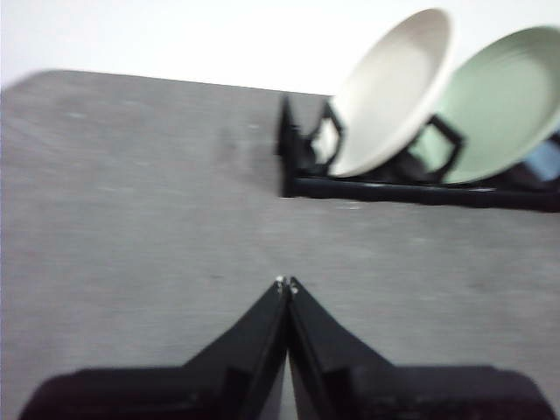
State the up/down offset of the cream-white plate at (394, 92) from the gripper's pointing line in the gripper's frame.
39 mm up
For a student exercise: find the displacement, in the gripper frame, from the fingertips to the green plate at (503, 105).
249 mm to the right, then 24 mm up, then 357 mm forward
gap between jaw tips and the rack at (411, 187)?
Roughly 352 mm
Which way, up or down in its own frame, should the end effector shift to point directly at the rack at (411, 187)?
Down
